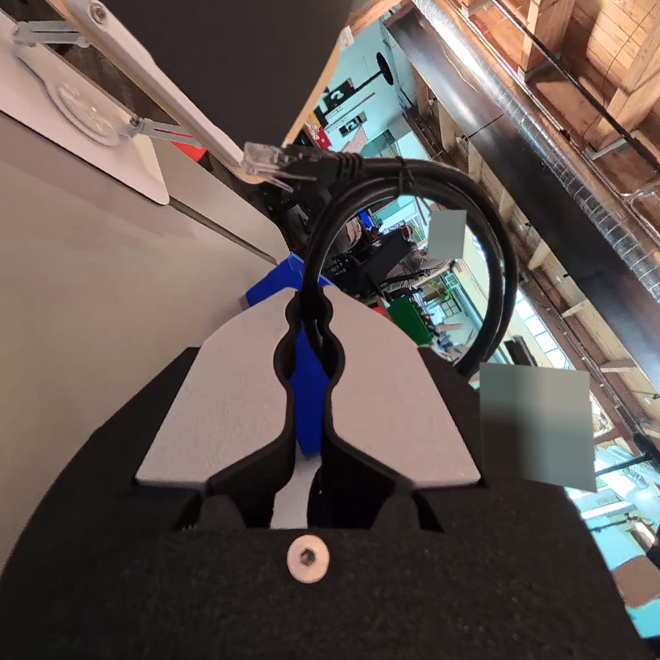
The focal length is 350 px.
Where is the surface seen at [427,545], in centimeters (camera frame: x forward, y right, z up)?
(5.2, 1.4, -3.1)

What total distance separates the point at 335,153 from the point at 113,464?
0.347ft

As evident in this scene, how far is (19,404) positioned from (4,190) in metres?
0.18

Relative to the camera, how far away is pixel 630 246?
328.4 centimetres

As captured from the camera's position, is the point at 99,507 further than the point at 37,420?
No

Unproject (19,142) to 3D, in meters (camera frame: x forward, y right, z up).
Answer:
(0.289, -0.279, 0.167)

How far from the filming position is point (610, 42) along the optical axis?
323.6 cm

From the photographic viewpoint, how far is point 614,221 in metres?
3.32

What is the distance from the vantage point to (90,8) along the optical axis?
0.770ft

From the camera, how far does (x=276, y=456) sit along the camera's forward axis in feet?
0.23

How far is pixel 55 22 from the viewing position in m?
0.29

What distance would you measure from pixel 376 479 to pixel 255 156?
0.309 ft

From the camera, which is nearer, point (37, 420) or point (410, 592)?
point (410, 592)

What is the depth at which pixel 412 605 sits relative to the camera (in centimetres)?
4.7

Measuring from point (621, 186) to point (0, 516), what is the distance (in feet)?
16.24

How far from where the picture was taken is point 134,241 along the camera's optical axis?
36.7 centimetres

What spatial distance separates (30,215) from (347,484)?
1.113ft

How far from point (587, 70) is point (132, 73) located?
5042mm

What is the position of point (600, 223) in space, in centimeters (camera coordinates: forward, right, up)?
(343.0, 255.4, 102.4)

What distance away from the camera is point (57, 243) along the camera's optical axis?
278mm
